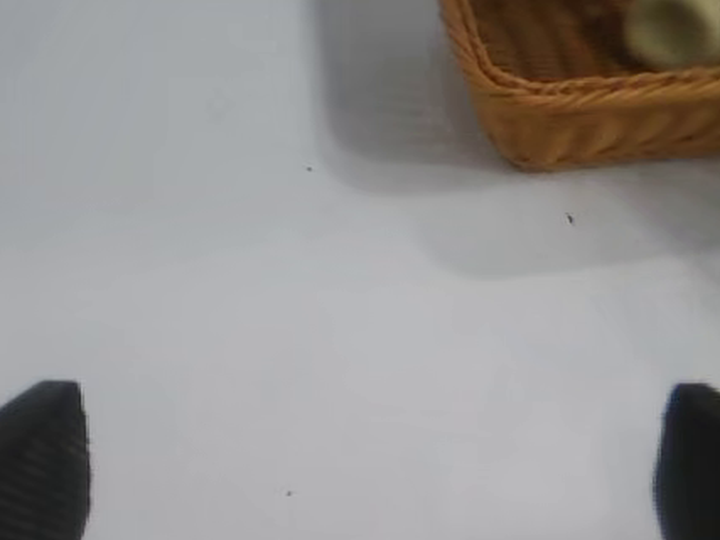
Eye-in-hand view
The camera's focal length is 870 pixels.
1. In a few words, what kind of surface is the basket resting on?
A smooth, whitish surface
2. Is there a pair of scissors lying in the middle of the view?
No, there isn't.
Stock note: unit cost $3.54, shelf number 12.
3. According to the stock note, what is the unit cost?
The unit cost is $3.54.
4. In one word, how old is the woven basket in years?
Unknown
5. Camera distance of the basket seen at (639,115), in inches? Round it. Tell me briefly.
The basket seen at (639,115) sits 15 inches from the camera.
